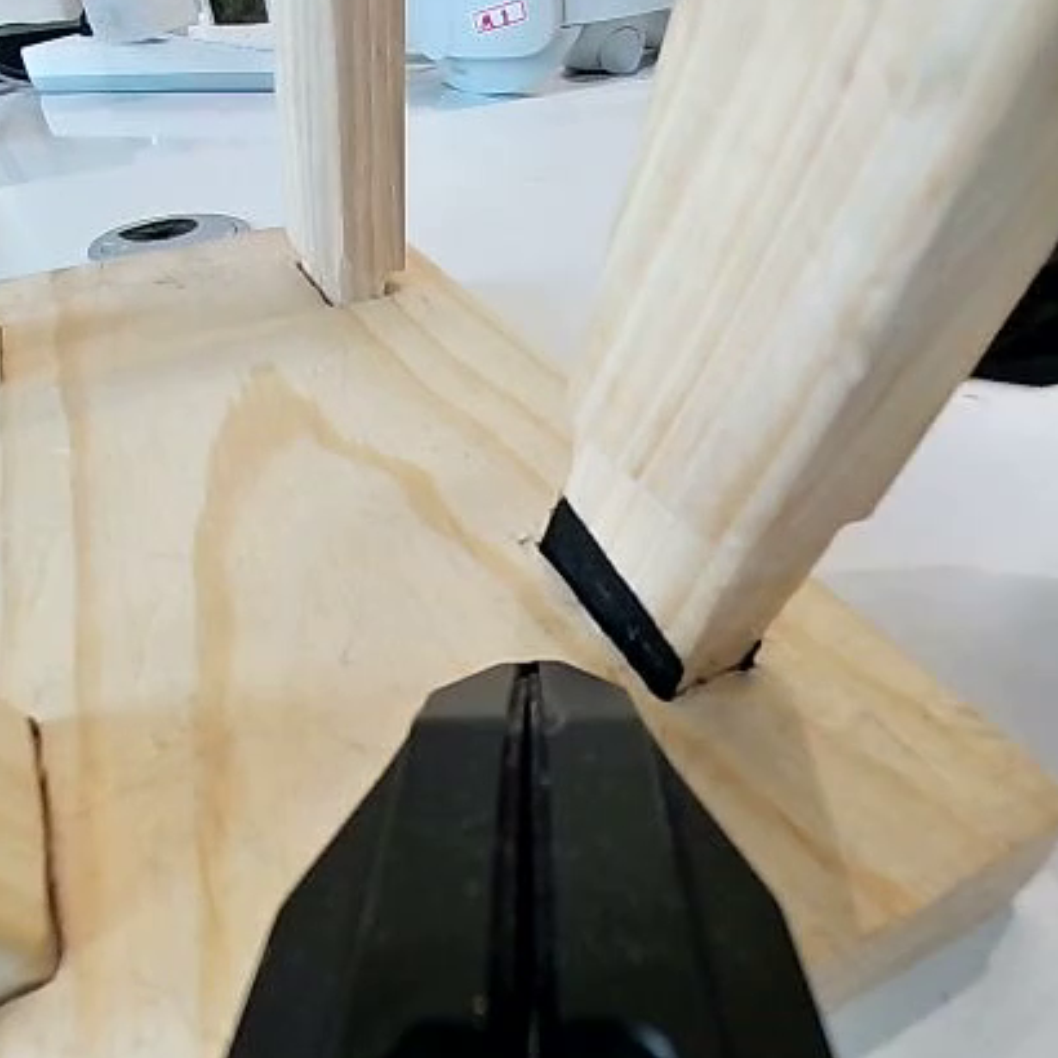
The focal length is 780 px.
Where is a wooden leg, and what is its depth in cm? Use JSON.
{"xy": [883, 132], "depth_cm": 6.1}
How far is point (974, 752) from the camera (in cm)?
9.5
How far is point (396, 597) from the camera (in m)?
0.12
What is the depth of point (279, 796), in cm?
9.4
